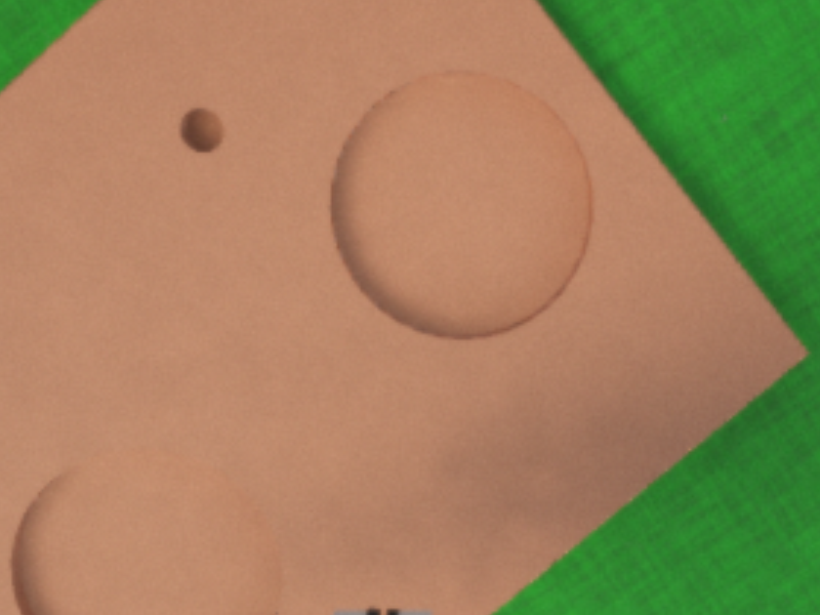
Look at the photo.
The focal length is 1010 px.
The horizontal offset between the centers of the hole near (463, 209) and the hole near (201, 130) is 5 cm.
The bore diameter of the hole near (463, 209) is 5 cm.
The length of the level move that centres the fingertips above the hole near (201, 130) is 9 cm.
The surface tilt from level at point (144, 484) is 0 deg.
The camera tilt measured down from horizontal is 82 deg.
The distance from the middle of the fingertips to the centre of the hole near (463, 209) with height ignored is 7 cm.
